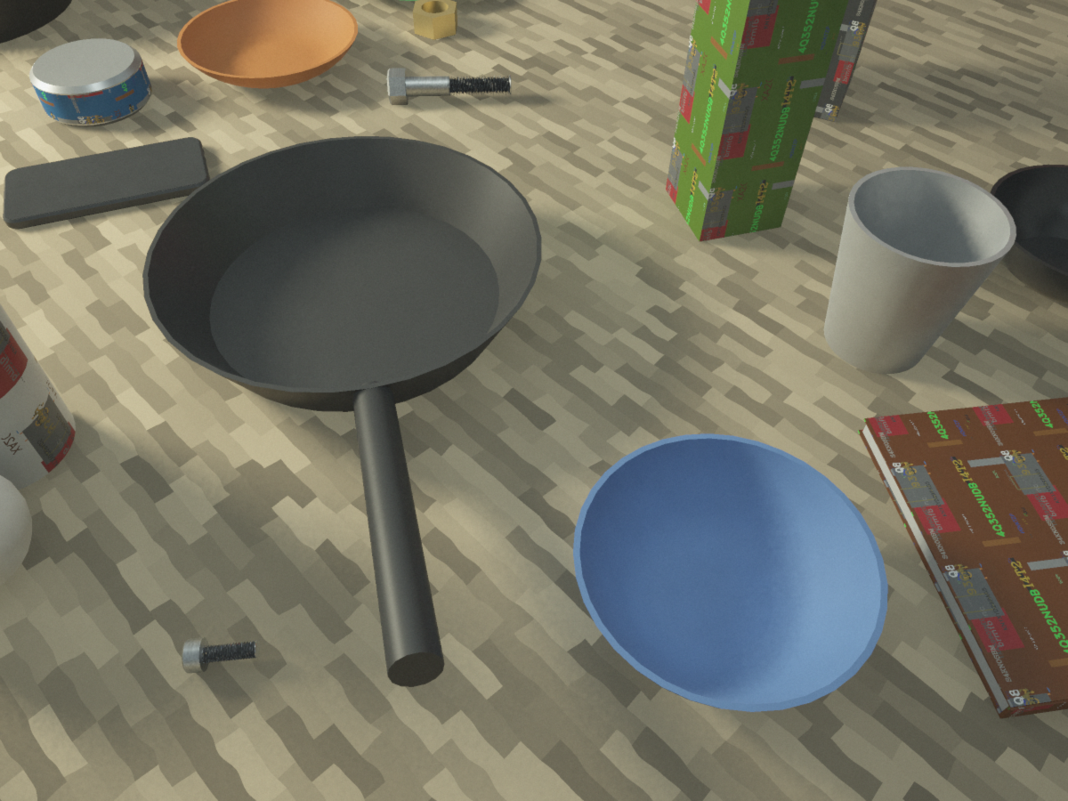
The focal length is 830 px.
1. How wide do my fingers need to spread to hold the cup? Roughly is fine. Use a full sentence.
The cup has a width of 8 cm.
2. Checking: how far is the cup at column 899, row 287 from the phone at column 103, row 182? Roughly is fine. Use a full sentence.
The distance from the cup at column 899, row 287 to the phone at column 103, row 182 is 55 cm.
3. Work out whether the nut or the phone is the more distant one. Use a full sentence.
As for the nut and the phone, the farther away is the nut.
